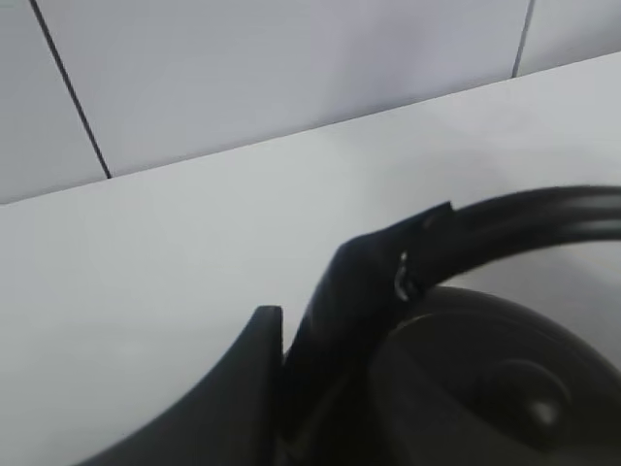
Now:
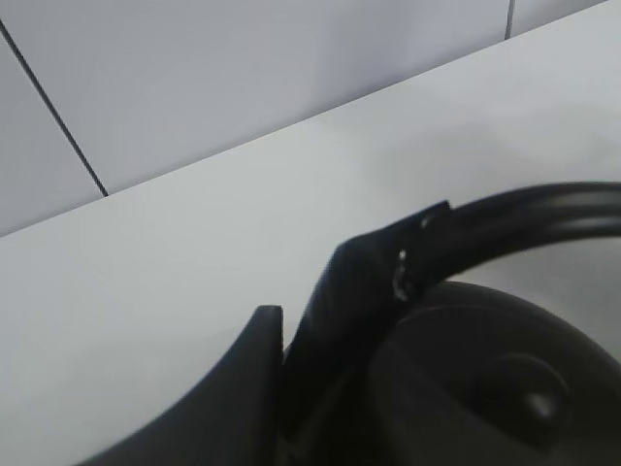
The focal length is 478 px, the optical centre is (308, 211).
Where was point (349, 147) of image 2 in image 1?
[352, 160]
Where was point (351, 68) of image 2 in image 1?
[362, 85]
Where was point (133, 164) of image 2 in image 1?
[140, 150]
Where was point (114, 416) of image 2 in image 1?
[95, 391]
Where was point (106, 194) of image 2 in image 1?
[109, 176]
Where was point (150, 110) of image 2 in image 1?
[165, 100]
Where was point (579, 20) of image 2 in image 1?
[583, 69]
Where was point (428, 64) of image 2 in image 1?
[435, 92]
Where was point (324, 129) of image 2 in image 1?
[329, 140]
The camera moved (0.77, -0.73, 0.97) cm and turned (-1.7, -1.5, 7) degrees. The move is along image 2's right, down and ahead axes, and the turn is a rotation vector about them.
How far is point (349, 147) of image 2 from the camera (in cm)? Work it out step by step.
Match in image 1: (352, 160)
Lens distortion: small
Corrected for the turn = (352, 160) rotated by (1.7, 1.5, -7) degrees = (357, 140)
Disparity in x = 357 - 349 = 8 px, too small to triangulate
Estimated depth: about 40.2 cm
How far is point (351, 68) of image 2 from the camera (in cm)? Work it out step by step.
Match in image 1: (362, 85)
Lens distortion: small
Corrected for the turn = (362, 85) rotated by (1.7, 1.5, -7) degrees = (358, 63)
Disparity in x = 358 - 351 = 7 px, too small to triangulate
Estimated depth: about 43.8 cm
